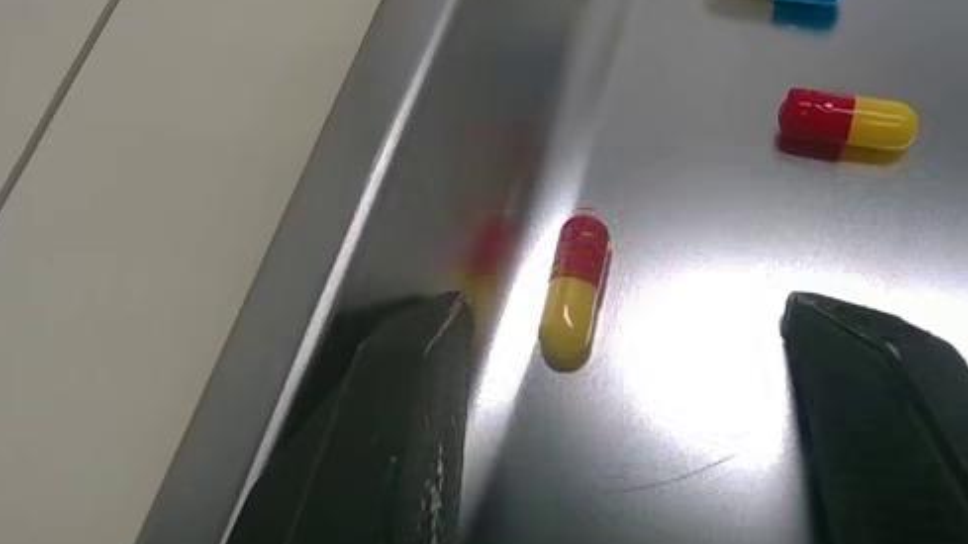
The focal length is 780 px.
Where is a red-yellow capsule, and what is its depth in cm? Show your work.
Position in the image: (580, 270)
Edges: (558, 370), (591, 213)
Size in pixels = √((591 - 558)² + (370 - 213)²) = 160 px
Physical size ≈ 2.3 cm
Distance = focal length · physical size / size in pixels = 780 · 2.3 / 160 = 11.2 cm
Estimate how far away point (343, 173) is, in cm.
9.7
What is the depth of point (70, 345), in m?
0.12
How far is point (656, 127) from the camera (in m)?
0.12
